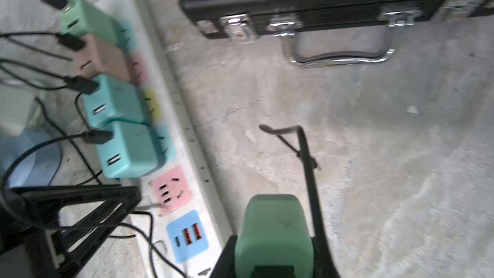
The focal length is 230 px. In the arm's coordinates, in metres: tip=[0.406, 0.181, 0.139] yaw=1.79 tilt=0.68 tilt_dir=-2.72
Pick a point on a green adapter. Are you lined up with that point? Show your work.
Green adapter: at (272, 221)
Where the gripper would land if lowered vertically: (272, 250)
Offset right in the image ≈ 0.002 m
Offset up in the image ≈ 0.013 m
Image right, in the arm's axes = (cos(yaw), sin(yaw)) = (cos(1.79), sin(1.79)) = (-0.217, 0.976)
Image up, in the arm's axes = (-sin(yaw), cos(yaw)) = (-0.976, -0.217)
Move = offset right × image right + offset up × image up = 0.002 × (-0.217, 0.976) + 0.013 × (-0.976, -0.217) = (-0.013, -0.001) m
Target = tip + move = (0.406, 0.181) + (-0.013, -0.001) = (0.393, 0.180) m
Length of the move = √((-0.013)² + (-0.001)²) = 0.013 m
Lined up (within 0.02 m)? 0.013 < 0.02, so yes
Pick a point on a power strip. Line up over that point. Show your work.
Power strip: at (170, 88)
Where the gripper would land if lowered vertically: (272, 250)
Offset right in the image ≈ -0.127 m
Offset up in the image ≈ 0.108 m
Image right, in the arm's axes = (cos(yaw), sin(yaw)) = (cos(1.79), sin(1.79)) = (-0.217, 0.976)
Image up, in the arm's axes = (-sin(yaw), cos(yaw)) = (-0.976, -0.217)
Move = offset right × image right + offset up × image up = -0.127 × (-0.217, 0.976) + 0.108 × (-0.976, -0.217) = (-0.078, -0.147) m
Target = tip + move = (0.406, 0.181) + (-0.078, -0.147) = (0.328, 0.034) m
Length of the move = √((-0.078)² + (-0.147)²) = 0.166 m
Lined up to begin with (within 0.02 m)? 0.166 ≥ 0.02, so no
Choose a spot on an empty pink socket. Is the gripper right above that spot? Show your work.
Empty pink socket: at (170, 188)
Where the gripper would land if lowered vertically: (272, 250)
Offset right in the image ≈ -0.114 m
Offset up in the image ≈ 0.013 m
Image right, in the arm's axes = (cos(yaw), sin(yaw)) = (cos(1.79), sin(1.79)) = (-0.217, 0.976)
Image up, in the arm's axes = (-sin(yaw), cos(yaw)) = (-0.976, -0.217)
Move = offset right × image right + offset up × image up = -0.114 × (-0.217, 0.976) + 0.013 × (-0.976, -0.217) = (0.012, -0.114) m
Target = tip + move = (0.406, 0.181) + (0.012, -0.114) = (0.418, 0.067) m
Length of the move = √(0.012² + (-0.114)²) = 0.115 m
Lined up (within 0.02 m)? 0.115 ≥ 0.02, so no
